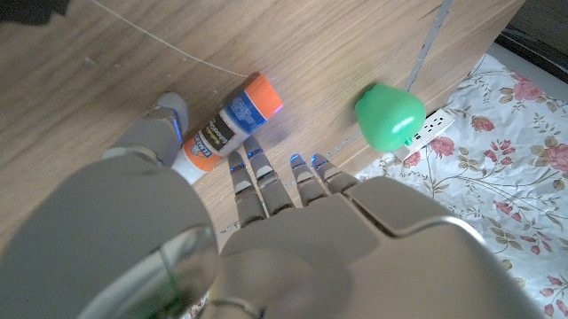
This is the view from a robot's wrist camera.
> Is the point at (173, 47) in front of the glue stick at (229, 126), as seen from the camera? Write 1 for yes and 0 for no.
1
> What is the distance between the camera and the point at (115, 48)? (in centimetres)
roughly 9.5 centimeters
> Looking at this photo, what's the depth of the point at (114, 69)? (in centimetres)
roughly 10.1 centimeters
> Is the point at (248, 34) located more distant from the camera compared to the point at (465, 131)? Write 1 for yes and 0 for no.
0
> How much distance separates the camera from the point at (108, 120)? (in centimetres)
roughly 11.7 centimeters
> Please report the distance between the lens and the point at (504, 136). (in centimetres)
roughly 47.7 centimeters
